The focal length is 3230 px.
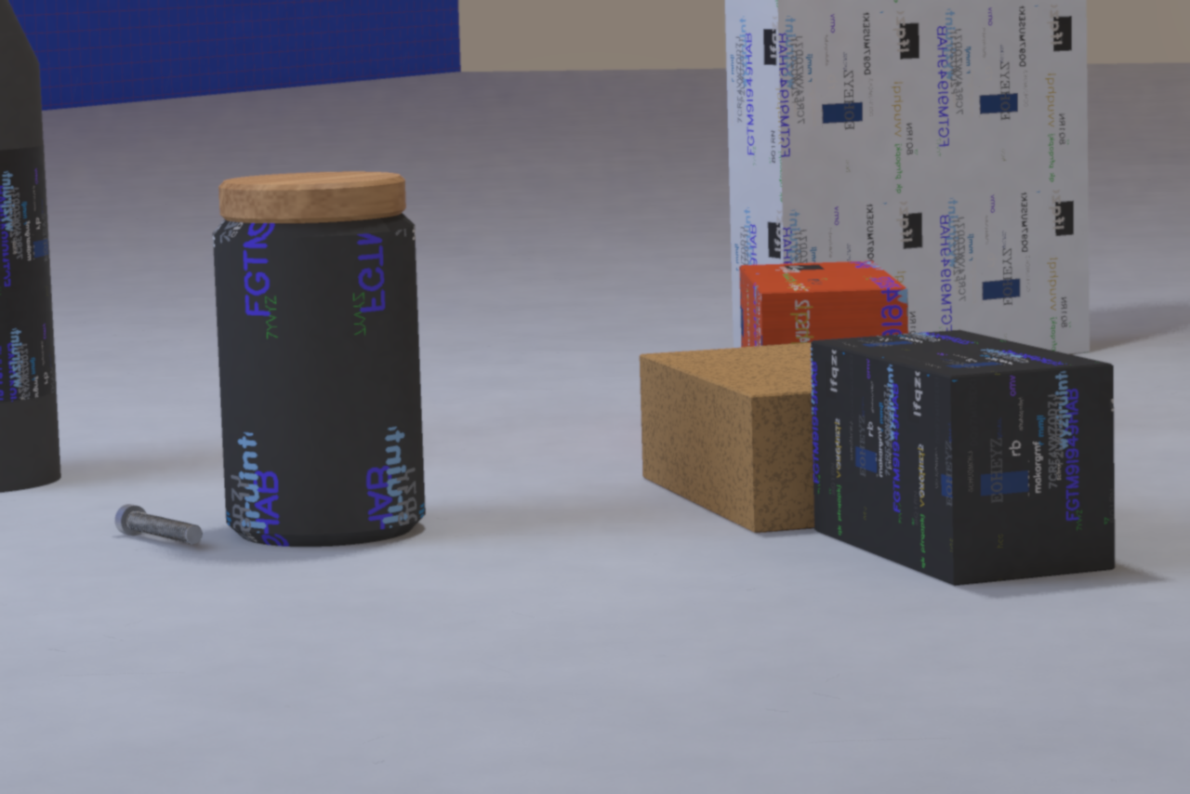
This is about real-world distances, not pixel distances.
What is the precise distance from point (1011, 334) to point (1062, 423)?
2.001ft

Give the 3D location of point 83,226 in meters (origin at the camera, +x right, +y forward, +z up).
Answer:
(-0.458, 2.887, 0.153)

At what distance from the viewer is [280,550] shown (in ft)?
4.121

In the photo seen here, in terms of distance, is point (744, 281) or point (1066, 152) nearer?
point (744, 281)

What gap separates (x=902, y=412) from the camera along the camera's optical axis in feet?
3.859

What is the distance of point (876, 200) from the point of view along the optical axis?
67.17 inches

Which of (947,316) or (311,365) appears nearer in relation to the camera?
(311,365)

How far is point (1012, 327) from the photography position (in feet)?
5.769

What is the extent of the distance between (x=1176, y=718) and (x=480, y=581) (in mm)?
321

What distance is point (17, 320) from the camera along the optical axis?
1414 millimetres

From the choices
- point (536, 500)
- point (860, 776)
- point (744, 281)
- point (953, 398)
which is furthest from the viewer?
point (744, 281)

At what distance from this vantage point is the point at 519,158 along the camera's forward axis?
12.066 ft

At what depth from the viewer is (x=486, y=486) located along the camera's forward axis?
54.89 inches

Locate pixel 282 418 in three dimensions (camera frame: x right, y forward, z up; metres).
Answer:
(-0.121, 1.251, -0.008)

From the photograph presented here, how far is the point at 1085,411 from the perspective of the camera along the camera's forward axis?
3.790 feet

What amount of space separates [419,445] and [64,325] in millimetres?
845

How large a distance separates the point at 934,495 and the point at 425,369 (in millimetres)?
683
